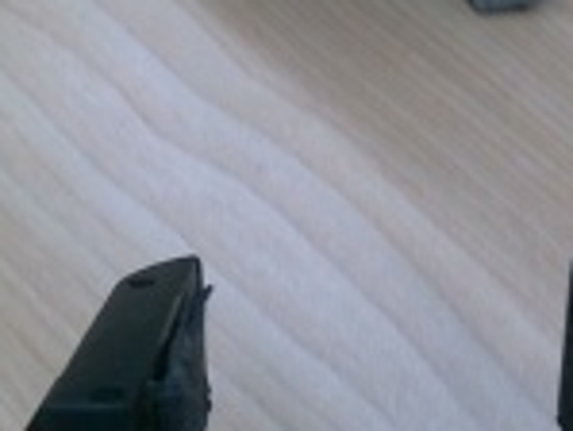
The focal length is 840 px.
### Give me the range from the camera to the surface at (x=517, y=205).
About 18.9 centimetres

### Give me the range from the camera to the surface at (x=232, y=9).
About 20.6 centimetres

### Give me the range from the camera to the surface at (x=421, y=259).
About 17.8 centimetres

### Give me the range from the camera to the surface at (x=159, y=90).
About 19.2 centimetres

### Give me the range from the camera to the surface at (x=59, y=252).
About 16.9 centimetres

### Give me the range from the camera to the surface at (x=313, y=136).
About 19.1 centimetres

